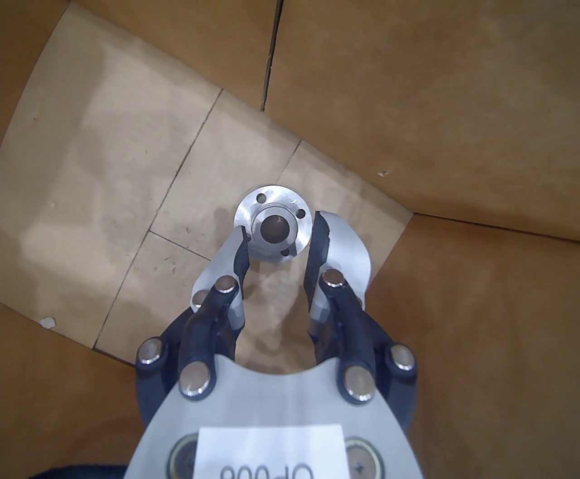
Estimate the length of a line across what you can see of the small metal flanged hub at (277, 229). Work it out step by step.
Actual size ≈ 5.4 cm
Opposite edges: (257, 189), (292, 257)
Size in the image = sqrt((292 - 257)^2 + (257 - 189)^2) = 76 px
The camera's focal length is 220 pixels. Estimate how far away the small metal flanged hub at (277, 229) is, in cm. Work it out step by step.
Depth = focal length * actual size / size in the image = 220 * 5.4 / 76 = 15.6 cm
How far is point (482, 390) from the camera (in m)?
0.092
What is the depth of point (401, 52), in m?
0.052
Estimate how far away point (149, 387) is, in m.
0.060
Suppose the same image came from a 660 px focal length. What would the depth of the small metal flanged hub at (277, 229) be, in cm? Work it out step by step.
Depth = focal length * actual size / size in the image = 660 * 5.4 / 76 = 46.9 cm
